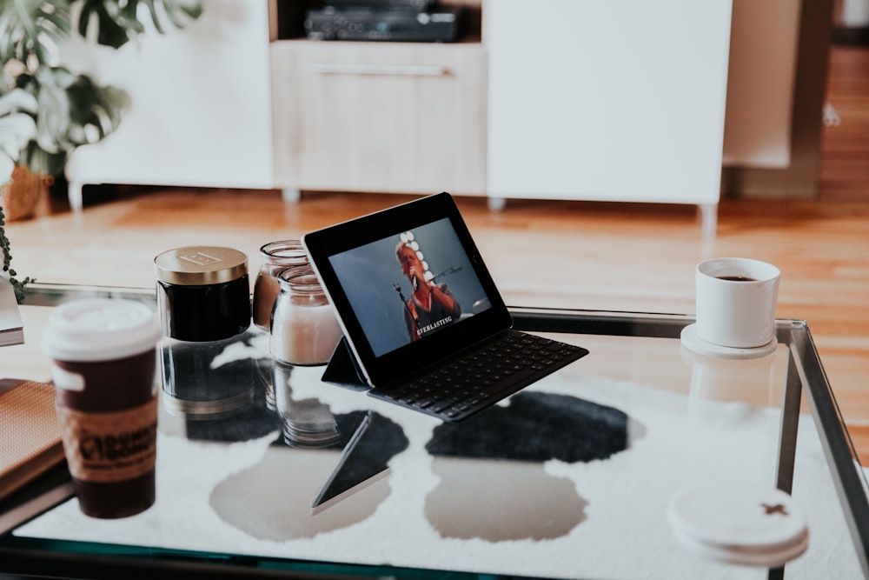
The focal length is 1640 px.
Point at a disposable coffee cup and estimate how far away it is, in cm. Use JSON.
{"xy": [107, 401], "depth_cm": 124.5}
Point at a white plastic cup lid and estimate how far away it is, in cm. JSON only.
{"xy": [100, 330], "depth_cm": 121.4}
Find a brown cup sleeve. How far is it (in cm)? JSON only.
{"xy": [109, 443], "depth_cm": 126.7}
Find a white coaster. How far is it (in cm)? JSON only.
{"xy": [739, 523], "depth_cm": 124.9}
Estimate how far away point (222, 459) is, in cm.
139.9
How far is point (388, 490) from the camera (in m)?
1.346
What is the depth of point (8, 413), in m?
1.444
